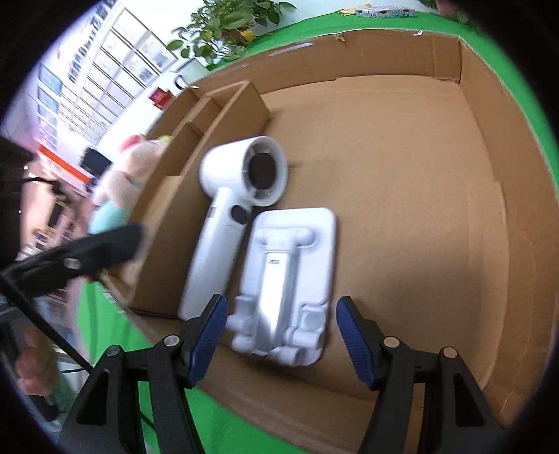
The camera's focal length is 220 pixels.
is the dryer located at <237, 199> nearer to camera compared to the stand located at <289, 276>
no
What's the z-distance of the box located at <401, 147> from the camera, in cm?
Its depth is about 14.0 cm.
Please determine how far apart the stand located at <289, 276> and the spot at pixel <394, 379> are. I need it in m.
Approximately 0.081 m.
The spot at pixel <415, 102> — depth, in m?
I'd estimate 0.148 m.
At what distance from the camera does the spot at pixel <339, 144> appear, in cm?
About 16.8 cm.
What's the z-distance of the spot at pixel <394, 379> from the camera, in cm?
Approximately 4.9 cm.
